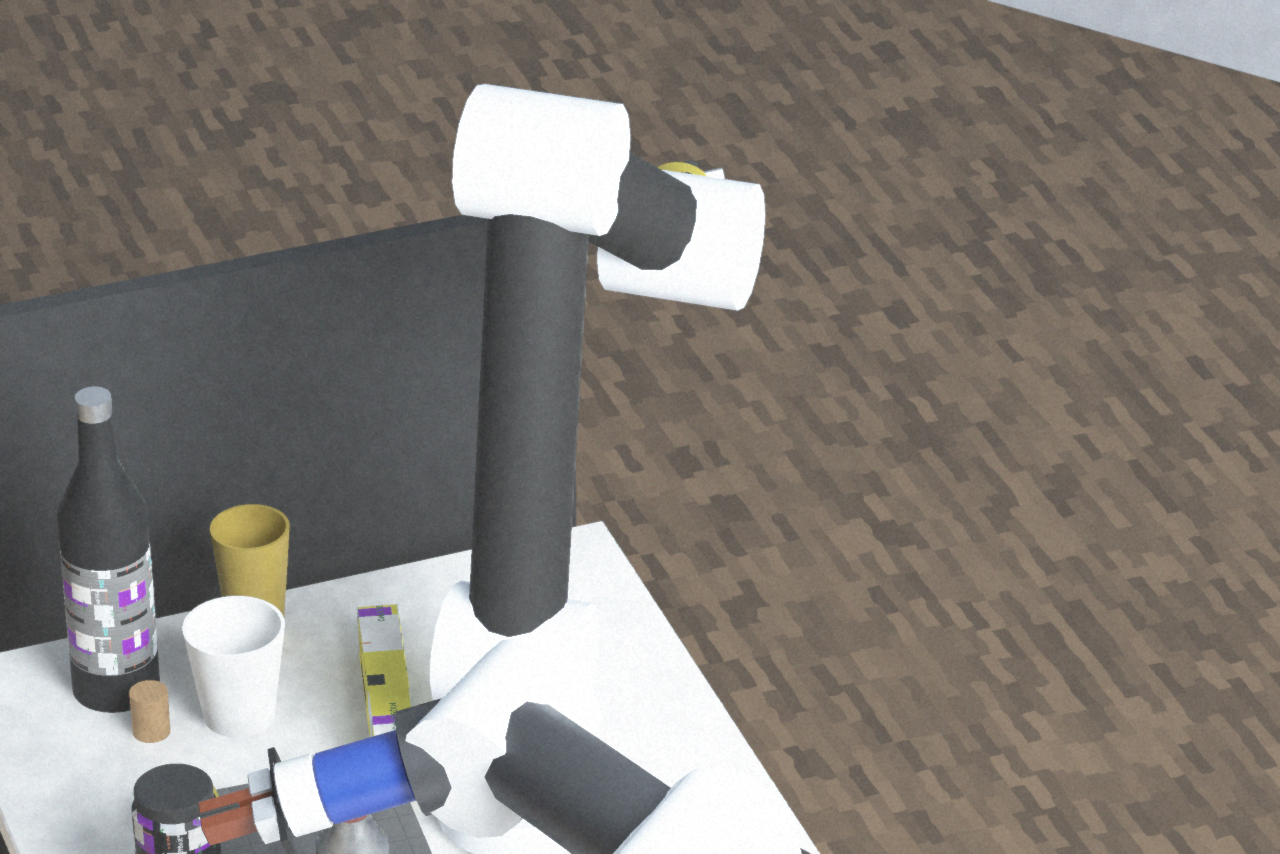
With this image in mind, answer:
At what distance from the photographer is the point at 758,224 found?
12.179 feet

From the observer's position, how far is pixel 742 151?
19.955 feet

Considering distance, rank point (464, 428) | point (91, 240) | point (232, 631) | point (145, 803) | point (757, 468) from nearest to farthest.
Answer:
point (145, 803) < point (232, 631) < point (464, 428) < point (757, 468) < point (91, 240)

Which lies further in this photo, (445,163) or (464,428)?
(445,163)

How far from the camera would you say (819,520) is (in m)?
5.366

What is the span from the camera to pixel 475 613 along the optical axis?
3.667 meters

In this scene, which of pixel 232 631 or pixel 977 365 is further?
pixel 977 365

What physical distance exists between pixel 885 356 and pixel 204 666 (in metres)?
1.968

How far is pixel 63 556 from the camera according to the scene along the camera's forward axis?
3.843 m

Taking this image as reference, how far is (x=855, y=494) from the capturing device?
541.1 centimetres

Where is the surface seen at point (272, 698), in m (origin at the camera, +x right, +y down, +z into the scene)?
(-0.314, 0.232, 3.878)

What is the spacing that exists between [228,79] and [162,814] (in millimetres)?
2785

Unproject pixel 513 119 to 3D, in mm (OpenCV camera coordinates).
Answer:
(-97, -237, 3504)

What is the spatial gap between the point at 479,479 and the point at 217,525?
16.01 inches

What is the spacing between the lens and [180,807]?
358.1 cm

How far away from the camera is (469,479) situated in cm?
419.6

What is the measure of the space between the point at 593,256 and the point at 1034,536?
81.7cm

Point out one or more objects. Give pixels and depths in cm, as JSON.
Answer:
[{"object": "box", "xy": [382, 666], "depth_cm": 387.8}, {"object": "jar", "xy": [171, 810], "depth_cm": 357.9}]
